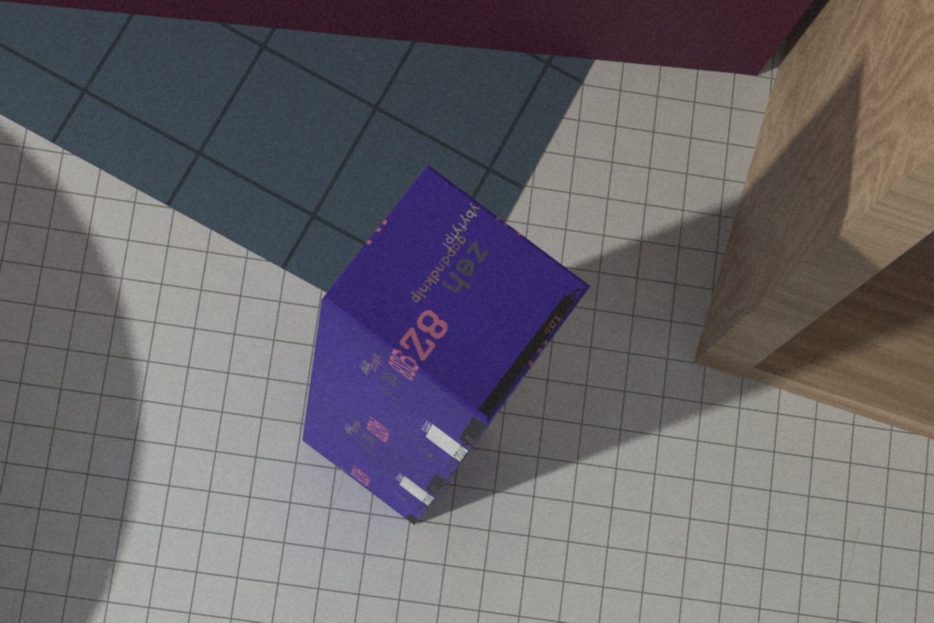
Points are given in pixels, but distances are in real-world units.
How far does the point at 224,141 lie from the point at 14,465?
0.119 m

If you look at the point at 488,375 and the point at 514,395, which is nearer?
the point at 488,375

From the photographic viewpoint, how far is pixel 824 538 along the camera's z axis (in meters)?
0.602

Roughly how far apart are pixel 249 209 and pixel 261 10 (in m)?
0.062

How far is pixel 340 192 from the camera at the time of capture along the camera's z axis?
0.609m

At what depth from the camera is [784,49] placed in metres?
0.634

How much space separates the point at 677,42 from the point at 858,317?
4.06 inches

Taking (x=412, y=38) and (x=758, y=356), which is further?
(x=412, y=38)

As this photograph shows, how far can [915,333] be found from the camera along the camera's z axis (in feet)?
1.979

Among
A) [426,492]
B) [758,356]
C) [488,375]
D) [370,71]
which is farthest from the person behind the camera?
[370,71]

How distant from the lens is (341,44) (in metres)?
0.620

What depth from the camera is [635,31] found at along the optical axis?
60.1cm

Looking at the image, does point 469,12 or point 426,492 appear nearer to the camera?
point 426,492

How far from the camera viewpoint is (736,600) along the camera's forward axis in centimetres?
59.5

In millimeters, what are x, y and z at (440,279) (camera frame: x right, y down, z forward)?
(-6, -7, 404)

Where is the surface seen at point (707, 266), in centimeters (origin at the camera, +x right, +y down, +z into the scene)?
(7.7, -1.4, 61.7)

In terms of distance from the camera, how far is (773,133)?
0.599 meters

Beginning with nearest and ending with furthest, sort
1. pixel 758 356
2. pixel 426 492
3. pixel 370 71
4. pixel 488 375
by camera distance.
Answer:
pixel 488 375, pixel 426 492, pixel 758 356, pixel 370 71

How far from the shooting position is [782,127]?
58.6cm

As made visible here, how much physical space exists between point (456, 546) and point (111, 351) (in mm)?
121

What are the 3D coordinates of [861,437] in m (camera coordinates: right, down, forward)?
(0.124, 0.040, 0.610)

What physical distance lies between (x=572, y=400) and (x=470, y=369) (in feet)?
0.674

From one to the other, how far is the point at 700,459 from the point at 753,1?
0.142 m
